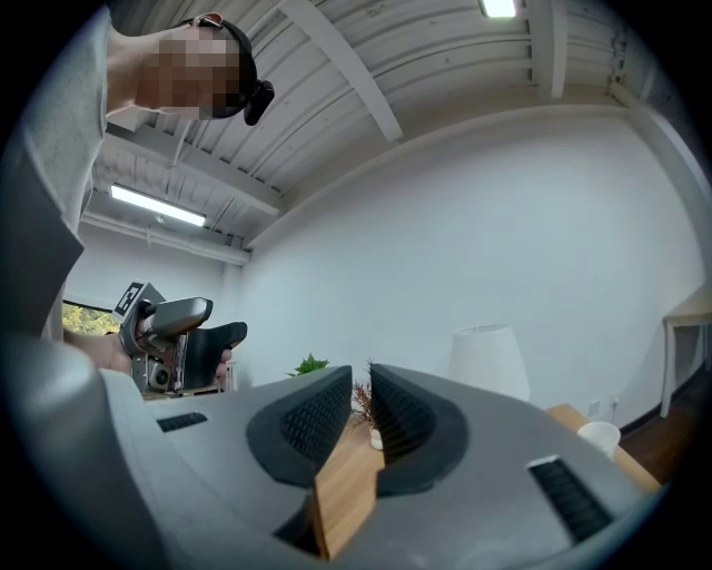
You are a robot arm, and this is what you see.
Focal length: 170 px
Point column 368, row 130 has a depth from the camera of 133.4 centimetres.
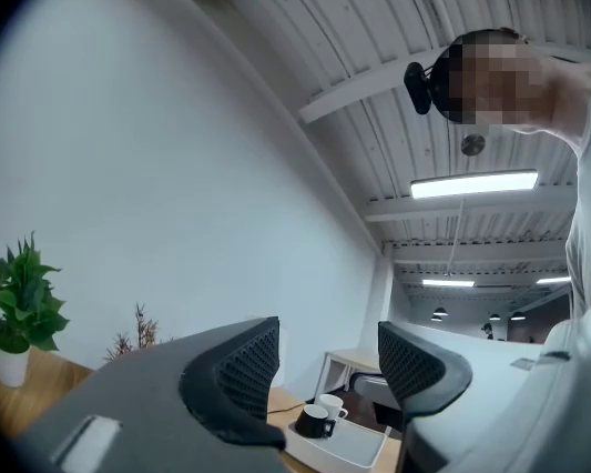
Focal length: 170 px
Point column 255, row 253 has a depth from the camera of 118.3 centimetres.
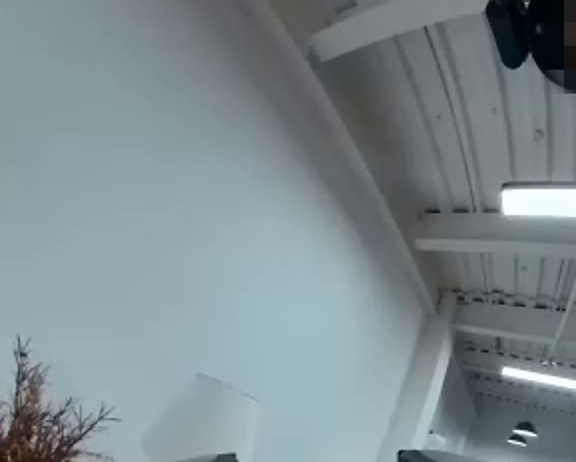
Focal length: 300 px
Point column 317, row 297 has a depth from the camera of 160.7 centimetres.
